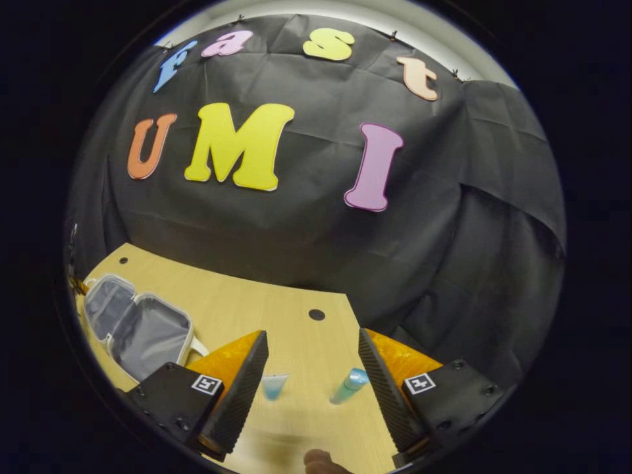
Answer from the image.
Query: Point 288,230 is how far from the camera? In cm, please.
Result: 69.3
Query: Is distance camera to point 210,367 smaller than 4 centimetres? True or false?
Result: False
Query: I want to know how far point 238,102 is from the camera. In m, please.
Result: 0.545
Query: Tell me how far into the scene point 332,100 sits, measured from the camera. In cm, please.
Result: 56.7
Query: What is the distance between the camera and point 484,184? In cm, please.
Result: 65.9
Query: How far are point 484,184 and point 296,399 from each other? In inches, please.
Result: 40.4
